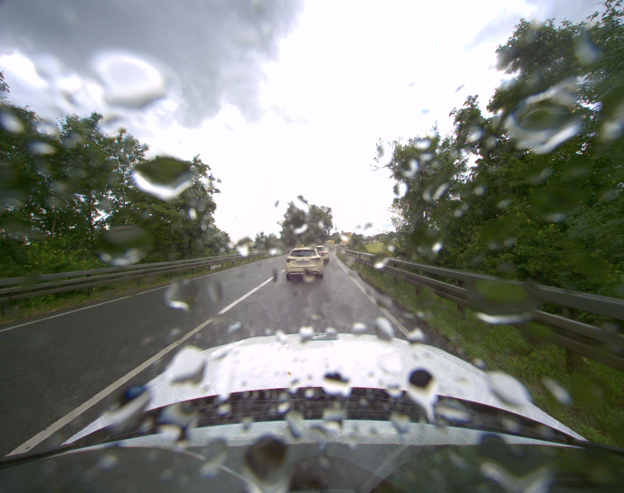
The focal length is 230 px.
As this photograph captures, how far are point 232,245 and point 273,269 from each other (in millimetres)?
44257

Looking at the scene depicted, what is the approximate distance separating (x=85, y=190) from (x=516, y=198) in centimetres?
1601

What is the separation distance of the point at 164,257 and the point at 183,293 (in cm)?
956

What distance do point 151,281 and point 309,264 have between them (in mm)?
7645

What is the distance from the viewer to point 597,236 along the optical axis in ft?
13.8

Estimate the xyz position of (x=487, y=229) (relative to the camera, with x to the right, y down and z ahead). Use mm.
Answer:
(4932, -449, 6733)

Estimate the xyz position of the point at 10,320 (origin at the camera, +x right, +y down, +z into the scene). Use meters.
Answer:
(-6.72, 1.64, 5.13)

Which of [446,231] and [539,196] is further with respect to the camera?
[446,231]

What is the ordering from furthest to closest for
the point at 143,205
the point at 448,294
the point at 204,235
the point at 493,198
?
the point at 204,235 → the point at 143,205 → the point at 493,198 → the point at 448,294

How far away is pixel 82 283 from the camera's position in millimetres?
7083

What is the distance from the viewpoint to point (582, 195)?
520 centimetres

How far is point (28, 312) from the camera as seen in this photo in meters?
5.76

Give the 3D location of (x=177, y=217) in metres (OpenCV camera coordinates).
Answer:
(-8.74, -1.68, 14.67)

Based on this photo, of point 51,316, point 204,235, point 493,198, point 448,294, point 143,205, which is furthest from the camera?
point 204,235

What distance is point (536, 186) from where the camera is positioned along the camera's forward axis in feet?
20.0

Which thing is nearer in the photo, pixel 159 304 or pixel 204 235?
pixel 159 304

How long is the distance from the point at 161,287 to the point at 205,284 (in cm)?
166

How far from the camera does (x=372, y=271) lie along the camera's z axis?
1141cm

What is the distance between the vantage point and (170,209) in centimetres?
1563

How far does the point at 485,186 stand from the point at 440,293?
5.51 meters

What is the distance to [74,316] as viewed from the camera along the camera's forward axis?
542 centimetres

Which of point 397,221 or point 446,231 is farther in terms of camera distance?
point 397,221

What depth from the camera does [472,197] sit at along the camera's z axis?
8.45 metres
